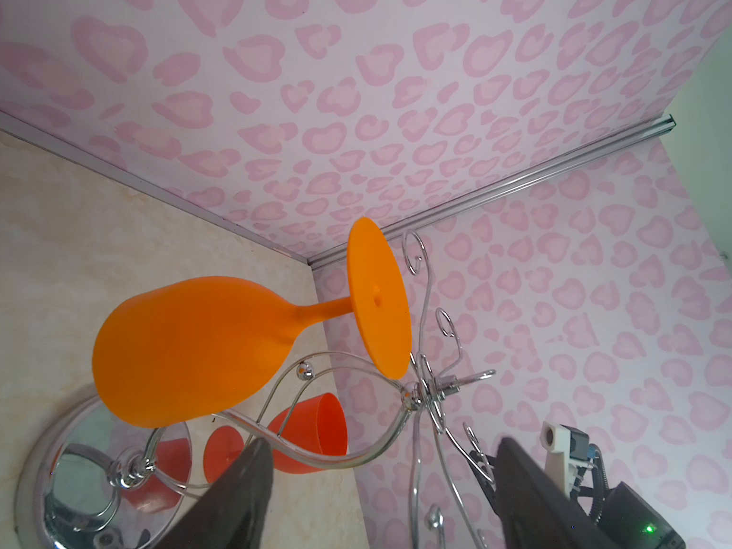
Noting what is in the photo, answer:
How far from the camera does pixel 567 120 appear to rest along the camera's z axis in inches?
25.65

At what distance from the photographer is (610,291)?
72.5 centimetres

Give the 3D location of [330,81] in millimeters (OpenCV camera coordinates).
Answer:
(-47, -239, 425)

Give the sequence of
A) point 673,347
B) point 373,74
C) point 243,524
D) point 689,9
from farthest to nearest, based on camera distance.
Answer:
point 673,347 > point 689,9 > point 373,74 > point 243,524

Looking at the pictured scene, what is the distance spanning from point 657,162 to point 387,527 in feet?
3.473

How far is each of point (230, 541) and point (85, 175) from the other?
0.466 metres

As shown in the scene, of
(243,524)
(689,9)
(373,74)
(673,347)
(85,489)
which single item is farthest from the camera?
(673,347)

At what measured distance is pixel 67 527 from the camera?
0.871 ft

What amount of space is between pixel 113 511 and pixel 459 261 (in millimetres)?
761

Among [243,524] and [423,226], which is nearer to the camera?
[243,524]

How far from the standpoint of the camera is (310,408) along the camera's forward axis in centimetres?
39.5

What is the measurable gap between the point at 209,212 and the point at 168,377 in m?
0.481

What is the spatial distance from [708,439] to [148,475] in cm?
98.7

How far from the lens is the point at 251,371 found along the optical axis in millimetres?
179

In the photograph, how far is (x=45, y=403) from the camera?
292mm

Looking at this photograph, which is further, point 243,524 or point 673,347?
point 673,347

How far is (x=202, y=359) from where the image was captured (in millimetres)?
173

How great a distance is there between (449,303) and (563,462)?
476 millimetres

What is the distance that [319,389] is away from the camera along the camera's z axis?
0.738 metres

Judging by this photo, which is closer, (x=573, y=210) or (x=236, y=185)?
(x=236, y=185)

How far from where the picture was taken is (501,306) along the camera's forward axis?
0.794 metres

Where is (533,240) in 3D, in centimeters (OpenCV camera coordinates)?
(42.7, -8.2, 79.3)

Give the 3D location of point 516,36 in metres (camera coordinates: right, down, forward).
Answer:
(0.215, -0.316, 0.442)
